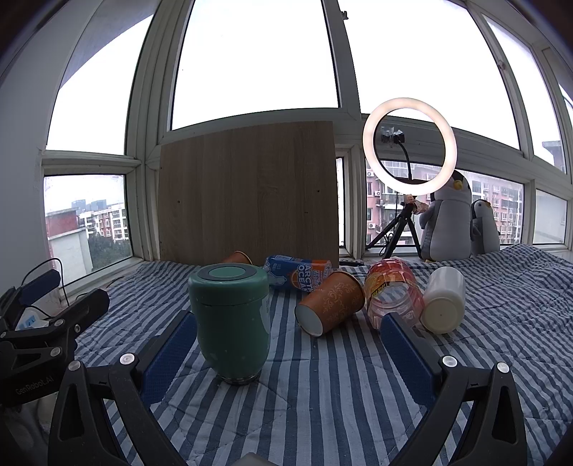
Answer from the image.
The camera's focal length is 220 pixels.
If I tell a helper to swap the white cup at pixel (444, 295) with the orange paper cup at pixel (339, 296), in which direction would they carry the white cup at pixel (444, 295) across the image, right or left?
Answer: Left
To narrow the gap between the orange paper cup at pixel (339, 296) and the white cup at pixel (444, 295) by nudging only the white cup at pixel (444, 295), which side of the white cup at pixel (444, 295) do you touch, left or right, in the camera's view?
Answer: Right
If a point cloud filter discards everything beyond a cutoff distance, which of the green cup at pixel (227, 295) or the orange paper cup at pixel (339, 296) could survive while the other is cut?
Answer: The green cup
With +z pointing forward from the camera, does the orange paper cup at pixel (339, 296) have the lesser z coordinate compared with the green cup at pixel (227, 295)?
Answer: No
